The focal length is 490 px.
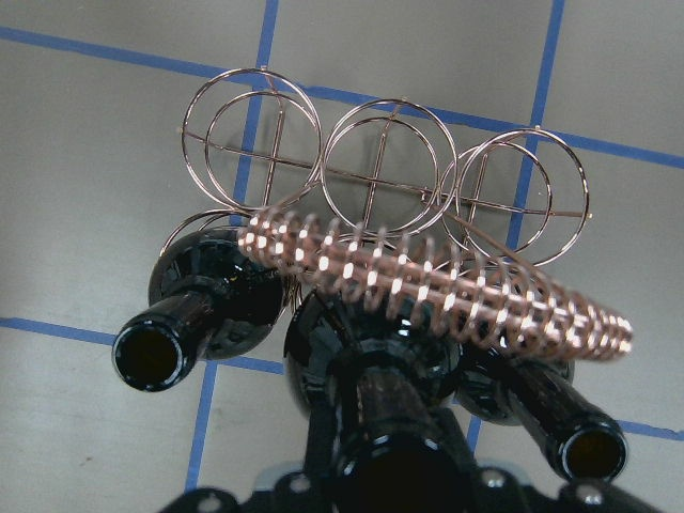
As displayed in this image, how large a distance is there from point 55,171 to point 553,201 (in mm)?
423

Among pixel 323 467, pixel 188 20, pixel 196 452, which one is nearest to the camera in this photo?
pixel 323 467

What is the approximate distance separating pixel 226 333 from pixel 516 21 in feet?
1.154

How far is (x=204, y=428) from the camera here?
0.433 m

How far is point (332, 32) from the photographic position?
410 millimetres

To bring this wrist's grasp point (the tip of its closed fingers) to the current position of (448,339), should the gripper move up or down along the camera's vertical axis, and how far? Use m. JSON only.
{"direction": "up", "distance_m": 0.027}

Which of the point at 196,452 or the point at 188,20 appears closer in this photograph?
the point at 188,20

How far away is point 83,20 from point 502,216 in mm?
385

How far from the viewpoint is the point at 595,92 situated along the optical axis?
1.376ft

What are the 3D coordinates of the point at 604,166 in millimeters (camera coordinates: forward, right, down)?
(424, 221, -75)

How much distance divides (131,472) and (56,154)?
283mm

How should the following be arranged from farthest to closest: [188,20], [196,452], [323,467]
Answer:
[196,452] > [188,20] > [323,467]

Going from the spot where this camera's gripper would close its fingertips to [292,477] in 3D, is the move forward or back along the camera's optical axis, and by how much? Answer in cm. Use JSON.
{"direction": "back", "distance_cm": 4.7}

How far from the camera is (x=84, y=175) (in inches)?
16.28

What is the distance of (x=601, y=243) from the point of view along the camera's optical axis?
1.409 feet

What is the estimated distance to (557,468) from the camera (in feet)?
0.598

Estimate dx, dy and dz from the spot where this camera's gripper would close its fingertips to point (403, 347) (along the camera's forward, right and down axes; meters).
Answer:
(0.014, 0.009, -0.027)

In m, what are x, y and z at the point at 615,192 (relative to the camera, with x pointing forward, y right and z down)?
(0.426, 0.231, -0.052)

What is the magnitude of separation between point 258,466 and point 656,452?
0.360 metres

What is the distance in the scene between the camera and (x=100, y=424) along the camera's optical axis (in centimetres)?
43.0

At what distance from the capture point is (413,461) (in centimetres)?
11.7

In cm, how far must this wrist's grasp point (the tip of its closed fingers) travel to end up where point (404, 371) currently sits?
2.3

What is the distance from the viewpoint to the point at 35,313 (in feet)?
1.382

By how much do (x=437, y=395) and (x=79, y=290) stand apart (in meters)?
0.356

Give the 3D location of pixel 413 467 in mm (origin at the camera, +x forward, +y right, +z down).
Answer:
(116, 15, 51)
